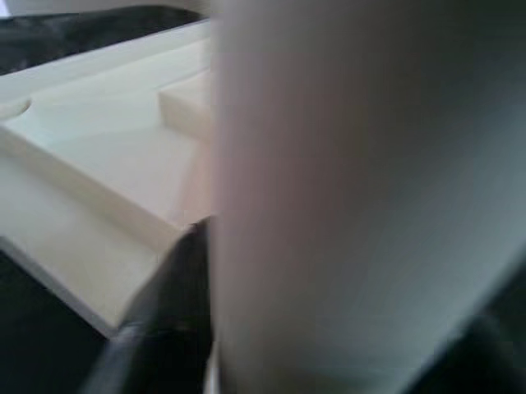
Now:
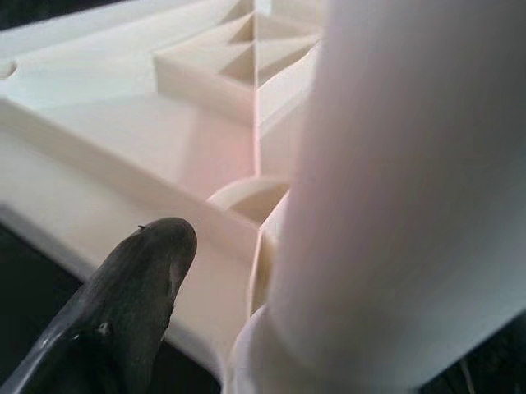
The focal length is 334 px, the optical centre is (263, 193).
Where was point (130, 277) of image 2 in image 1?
on the gripper
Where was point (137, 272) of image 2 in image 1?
on the gripper
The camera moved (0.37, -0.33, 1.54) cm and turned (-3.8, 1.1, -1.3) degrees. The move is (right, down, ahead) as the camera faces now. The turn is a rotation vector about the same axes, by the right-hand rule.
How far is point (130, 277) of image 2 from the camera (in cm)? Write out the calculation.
In image 1: it moves with the camera, so can't triangulate
Depth ≈ 6.6 cm
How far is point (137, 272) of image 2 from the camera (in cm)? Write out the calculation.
In image 1: it moves with the camera, so can't triangulate
Depth ≈ 6.8 cm
